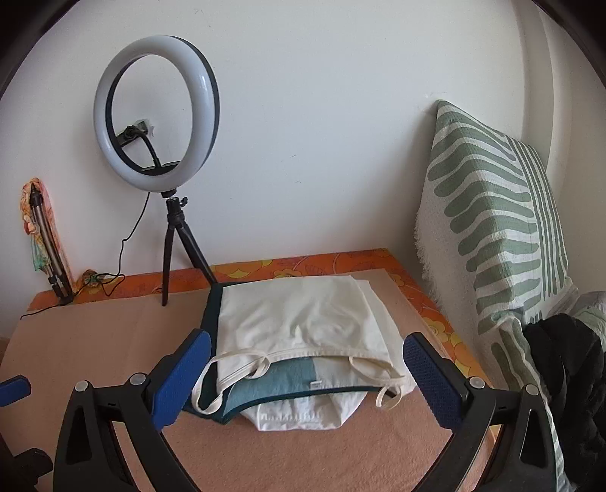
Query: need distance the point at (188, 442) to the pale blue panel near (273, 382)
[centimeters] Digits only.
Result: 14.7
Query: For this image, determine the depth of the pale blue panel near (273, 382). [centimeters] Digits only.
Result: 24.2
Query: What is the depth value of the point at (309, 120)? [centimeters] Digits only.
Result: 38.3
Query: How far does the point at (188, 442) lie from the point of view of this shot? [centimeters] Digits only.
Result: 19.7
